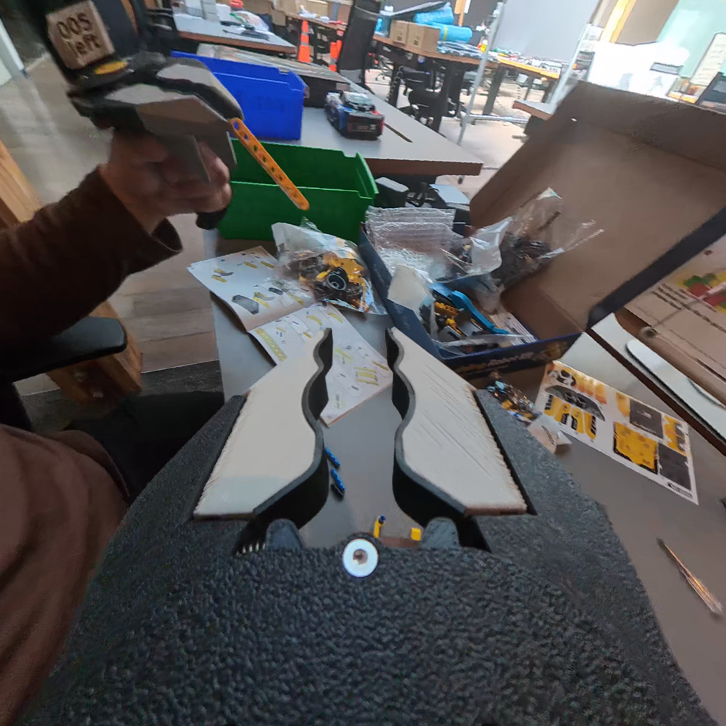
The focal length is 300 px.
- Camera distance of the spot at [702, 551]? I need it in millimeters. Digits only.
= 312
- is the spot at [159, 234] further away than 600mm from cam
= Nope.
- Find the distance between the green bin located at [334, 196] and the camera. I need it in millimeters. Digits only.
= 523
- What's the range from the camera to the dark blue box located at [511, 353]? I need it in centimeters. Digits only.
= 39.4
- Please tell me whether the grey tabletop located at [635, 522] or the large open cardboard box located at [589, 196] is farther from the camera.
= large open cardboard box
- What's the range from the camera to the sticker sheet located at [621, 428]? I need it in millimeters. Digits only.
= 401
